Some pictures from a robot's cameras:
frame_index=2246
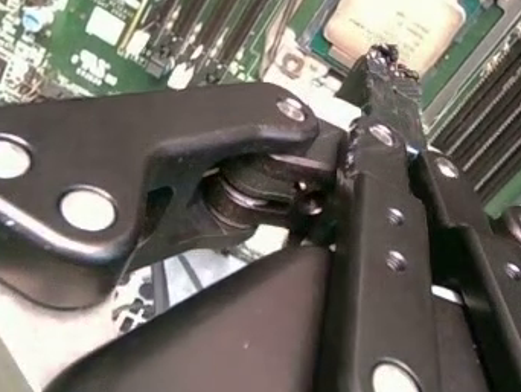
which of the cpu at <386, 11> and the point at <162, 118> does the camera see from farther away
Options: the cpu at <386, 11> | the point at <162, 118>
the cpu at <386, 11>

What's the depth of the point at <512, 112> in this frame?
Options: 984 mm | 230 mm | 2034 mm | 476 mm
230 mm

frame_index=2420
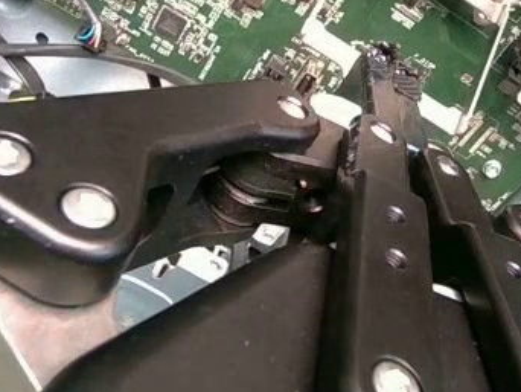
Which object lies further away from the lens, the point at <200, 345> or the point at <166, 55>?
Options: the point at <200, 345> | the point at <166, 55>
the point at <166, 55>

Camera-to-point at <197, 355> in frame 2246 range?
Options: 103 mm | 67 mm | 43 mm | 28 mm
67 mm

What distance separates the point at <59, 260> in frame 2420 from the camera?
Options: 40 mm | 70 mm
70 mm

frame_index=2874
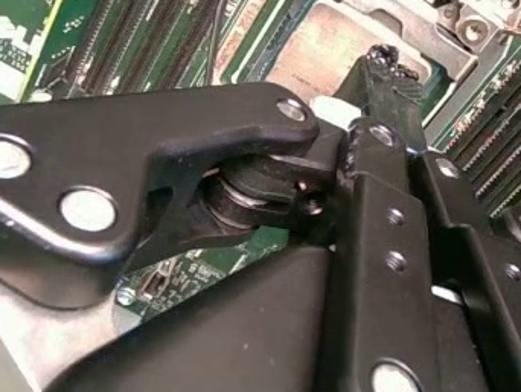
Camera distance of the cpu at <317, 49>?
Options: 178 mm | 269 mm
178 mm

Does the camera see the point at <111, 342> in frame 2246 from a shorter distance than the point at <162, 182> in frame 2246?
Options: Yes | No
Yes

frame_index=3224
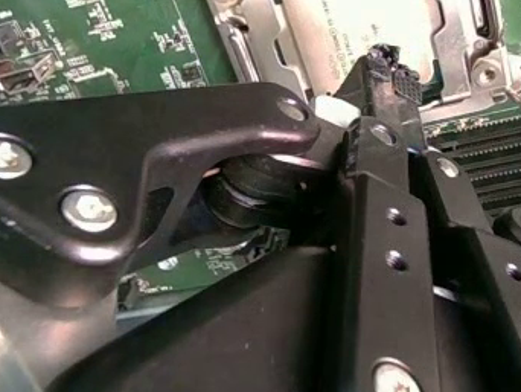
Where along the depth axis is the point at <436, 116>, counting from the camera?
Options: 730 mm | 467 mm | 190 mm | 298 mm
190 mm

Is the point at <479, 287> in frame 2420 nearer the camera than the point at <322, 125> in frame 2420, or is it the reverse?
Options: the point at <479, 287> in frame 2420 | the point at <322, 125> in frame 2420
the point at <479, 287> in frame 2420

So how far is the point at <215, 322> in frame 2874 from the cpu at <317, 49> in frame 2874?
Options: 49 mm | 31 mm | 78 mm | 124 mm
124 mm

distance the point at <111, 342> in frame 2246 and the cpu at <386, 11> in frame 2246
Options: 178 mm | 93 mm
178 mm

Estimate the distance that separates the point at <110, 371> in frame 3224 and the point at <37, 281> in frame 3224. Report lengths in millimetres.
15 mm

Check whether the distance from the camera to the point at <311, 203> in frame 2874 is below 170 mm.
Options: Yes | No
Yes

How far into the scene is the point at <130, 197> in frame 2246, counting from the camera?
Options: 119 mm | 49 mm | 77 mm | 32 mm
77 mm

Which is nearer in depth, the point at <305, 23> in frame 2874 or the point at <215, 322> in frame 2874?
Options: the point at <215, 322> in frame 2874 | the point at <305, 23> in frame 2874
the point at <215, 322> in frame 2874

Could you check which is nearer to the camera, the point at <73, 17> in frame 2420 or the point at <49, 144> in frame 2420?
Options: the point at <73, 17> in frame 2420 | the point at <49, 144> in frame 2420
the point at <49, 144> in frame 2420

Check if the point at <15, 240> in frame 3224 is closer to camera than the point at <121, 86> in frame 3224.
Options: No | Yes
Yes

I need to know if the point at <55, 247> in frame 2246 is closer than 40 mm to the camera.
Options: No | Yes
No

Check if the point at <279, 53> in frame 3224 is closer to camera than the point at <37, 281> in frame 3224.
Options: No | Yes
No

